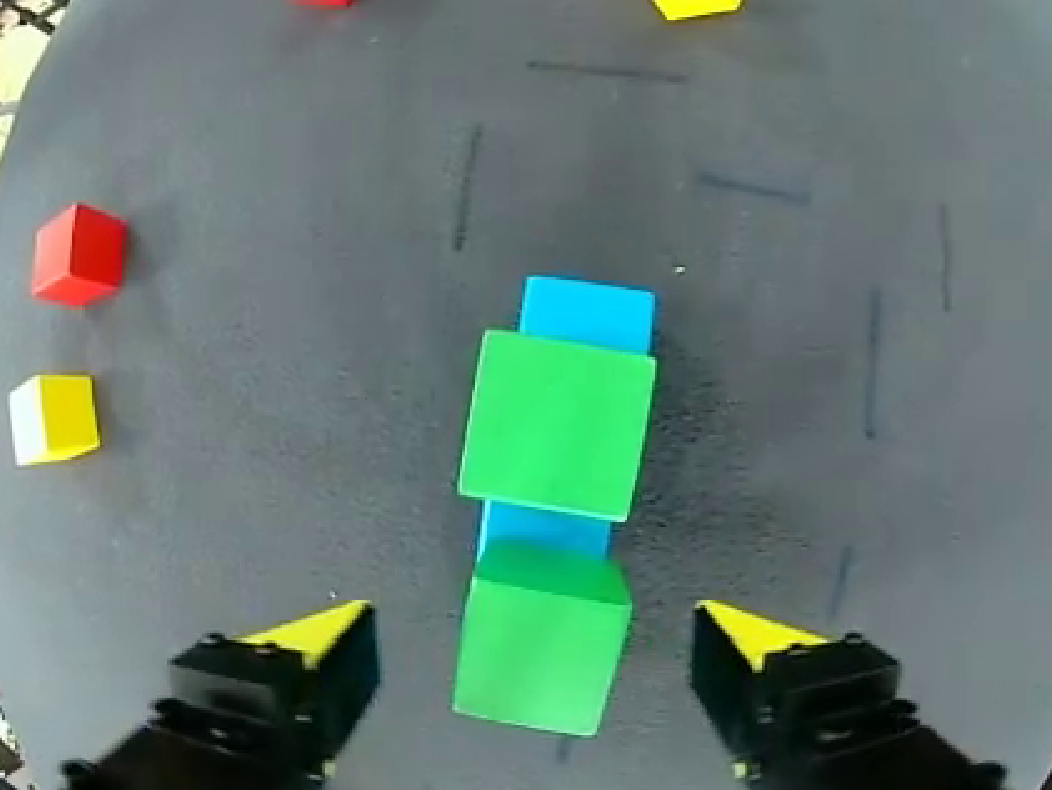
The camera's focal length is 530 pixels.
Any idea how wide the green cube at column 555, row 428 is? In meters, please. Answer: 0.030 m.
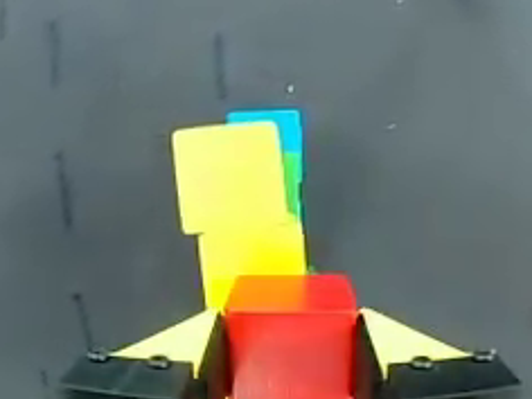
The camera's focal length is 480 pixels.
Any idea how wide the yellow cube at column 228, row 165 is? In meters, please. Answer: 0.031 m.
